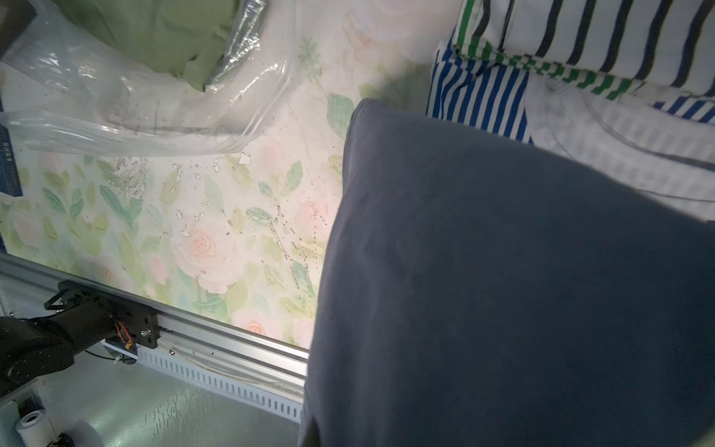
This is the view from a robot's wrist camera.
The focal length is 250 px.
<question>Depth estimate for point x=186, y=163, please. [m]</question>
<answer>0.308m</answer>
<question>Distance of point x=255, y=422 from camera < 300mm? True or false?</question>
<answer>false</answer>
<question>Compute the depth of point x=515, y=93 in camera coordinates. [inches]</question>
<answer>7.3in</answer>
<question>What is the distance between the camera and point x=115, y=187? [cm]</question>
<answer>34.8cm</answer>
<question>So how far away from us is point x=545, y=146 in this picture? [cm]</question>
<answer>18.9cm</answer>
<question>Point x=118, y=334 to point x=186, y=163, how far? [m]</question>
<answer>0.331m</answer>
